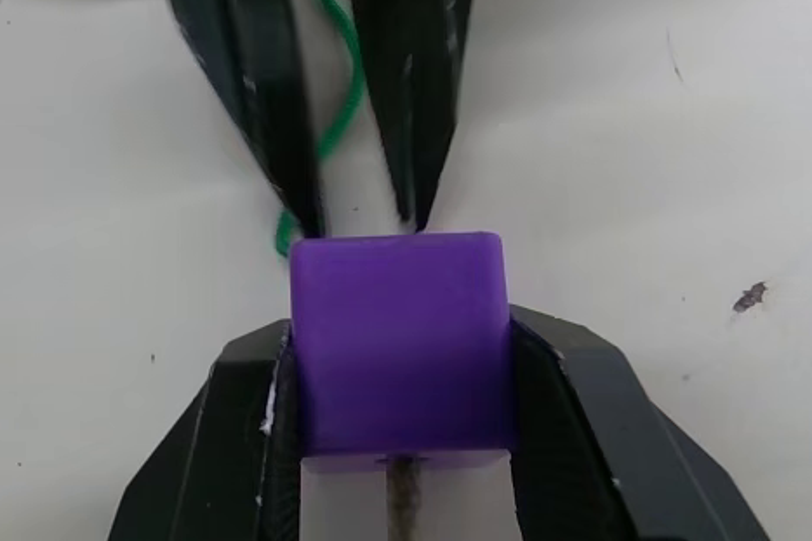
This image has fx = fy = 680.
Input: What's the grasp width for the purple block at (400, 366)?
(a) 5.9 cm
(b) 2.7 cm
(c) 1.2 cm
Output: (b) 2.7 cm
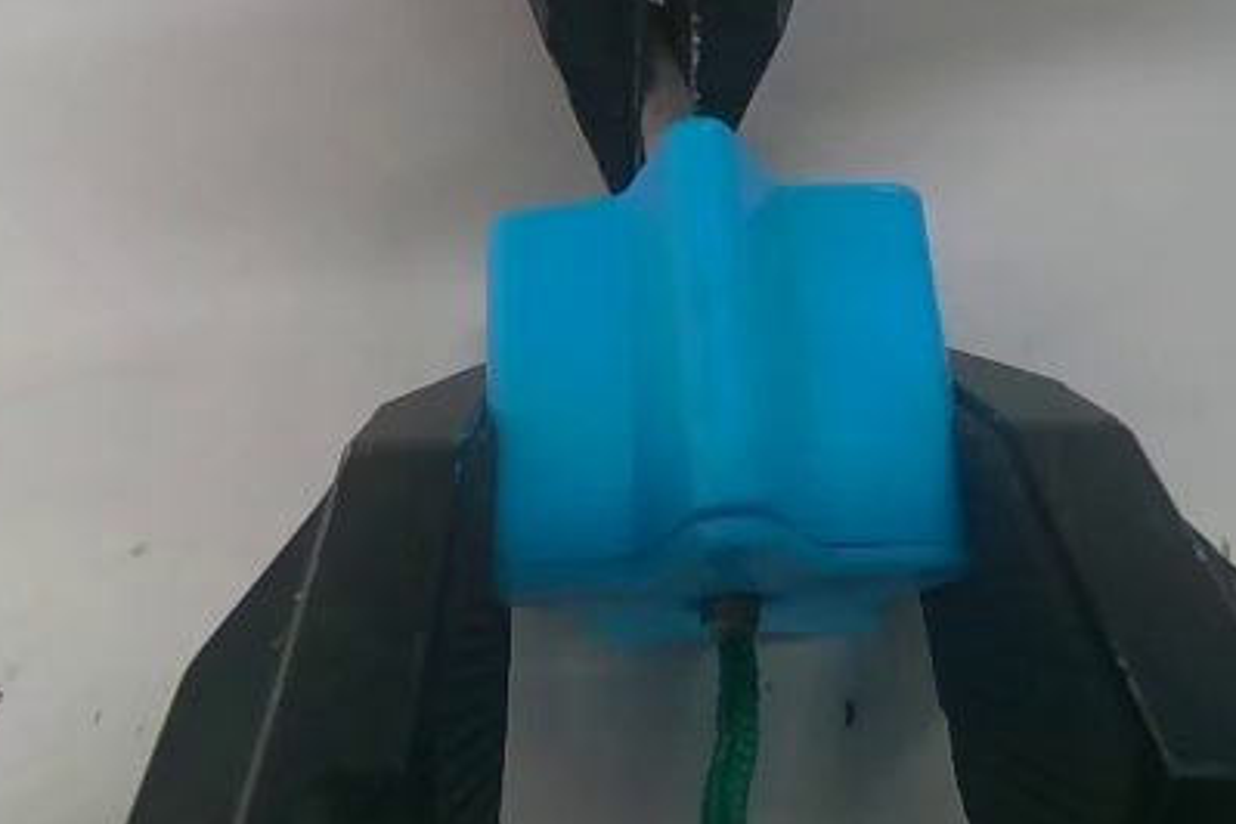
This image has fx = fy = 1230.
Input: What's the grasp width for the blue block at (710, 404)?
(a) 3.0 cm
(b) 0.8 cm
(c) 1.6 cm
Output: (a) 3.0 cm
